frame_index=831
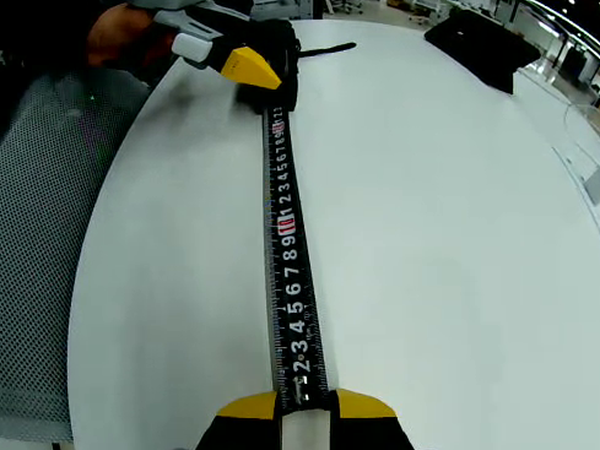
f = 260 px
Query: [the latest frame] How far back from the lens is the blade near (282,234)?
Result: 15.0 centimetres
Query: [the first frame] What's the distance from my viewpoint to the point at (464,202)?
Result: 17.1 centimetres
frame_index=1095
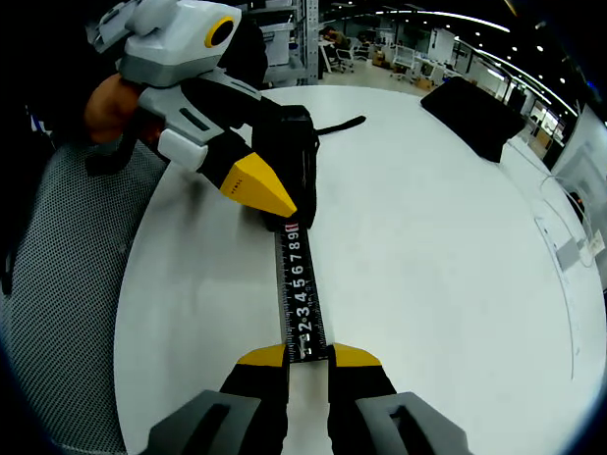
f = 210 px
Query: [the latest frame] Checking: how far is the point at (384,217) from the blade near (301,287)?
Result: 10.4 centimetres
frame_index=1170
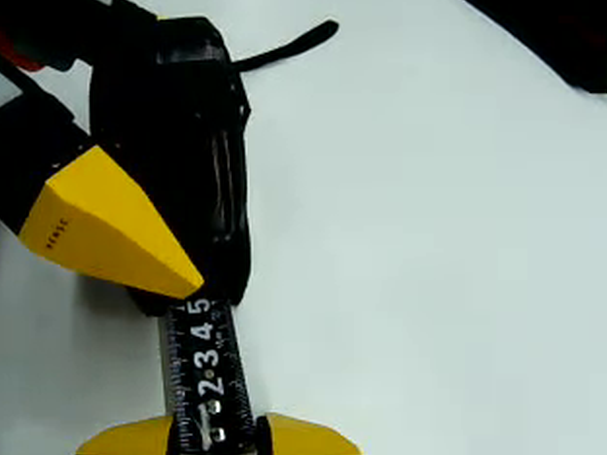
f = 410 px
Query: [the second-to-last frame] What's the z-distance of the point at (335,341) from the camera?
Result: 12.2 centimetres
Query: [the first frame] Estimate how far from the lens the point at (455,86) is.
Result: 27.0 centimetres
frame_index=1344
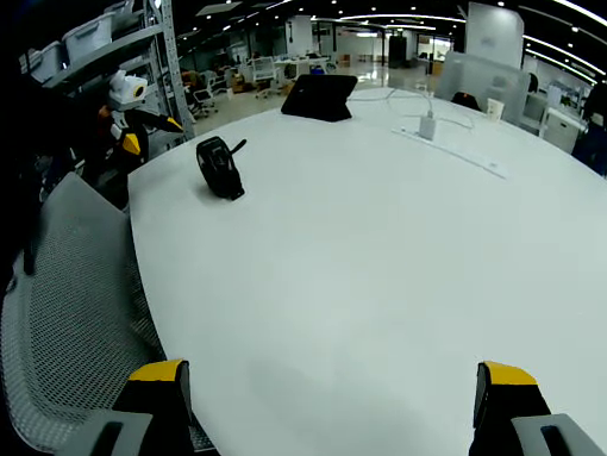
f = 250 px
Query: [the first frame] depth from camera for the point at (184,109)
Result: 25.7 centimetres
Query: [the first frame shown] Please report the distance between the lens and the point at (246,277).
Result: 14.8 centimetres
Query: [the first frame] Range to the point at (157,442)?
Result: 9.6 centimetres
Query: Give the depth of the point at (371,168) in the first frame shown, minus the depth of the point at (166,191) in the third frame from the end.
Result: -3.5 centimetres
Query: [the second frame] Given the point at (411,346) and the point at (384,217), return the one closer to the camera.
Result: the point at (411,346)
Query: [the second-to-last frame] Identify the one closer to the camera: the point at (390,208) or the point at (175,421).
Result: the point at (175,421)
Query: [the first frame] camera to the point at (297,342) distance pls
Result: 11.1 centimetres
